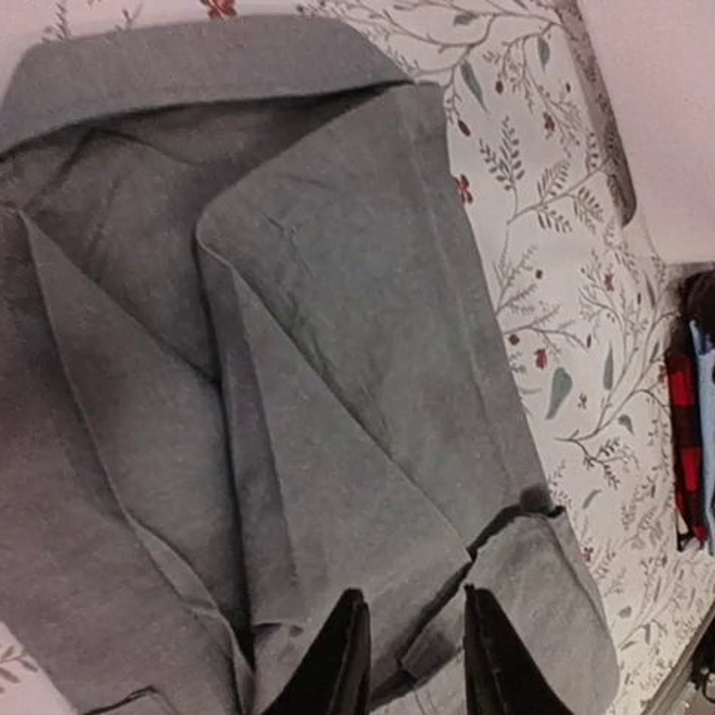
Pointing the fingers straight at the grey cloth at (233, 402) calls for a shift of 2 inches to the left and 0 inches up.
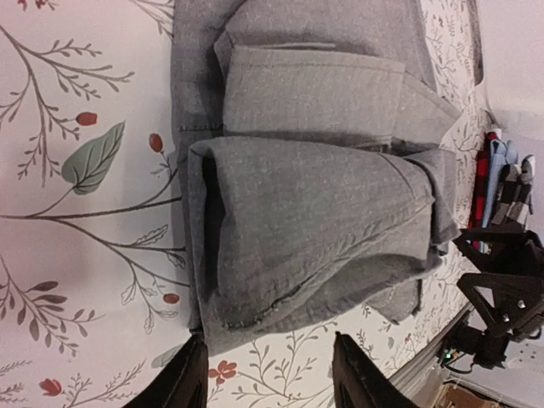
Pointing the fingers straight at the grey cloth at (307, 229) calls for a shift of 1 inch to the right and 1 inch up.
